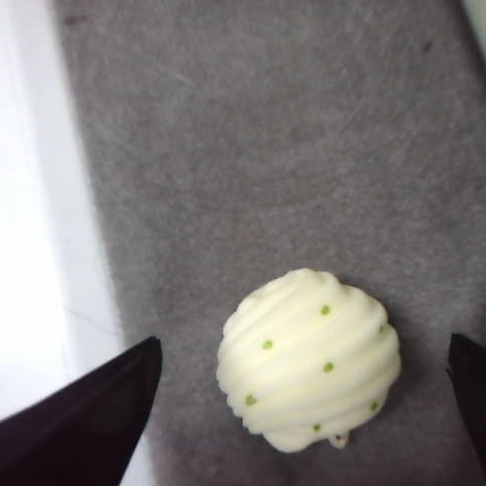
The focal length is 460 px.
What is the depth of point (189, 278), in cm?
16.6
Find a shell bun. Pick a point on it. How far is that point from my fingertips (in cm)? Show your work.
Where the fingertips would meet: at (309, 351), depth ≈ 12.3 cm
Shell bun: at (310, 372), depth ≈ 13.0 cm
Forward = object depth - fingertip depth = 13.0 - 12.3 = 0.7 cm
Right of the fingertips ≈ 0.0 cm
Down from the fingertips ≈ 0.8 cm
Distance = √(forward² + right² + down²) = √(0.7² + 0.0² + 0.8²) = 1.1 cm
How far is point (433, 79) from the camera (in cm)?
18.5
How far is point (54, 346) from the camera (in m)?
0.159
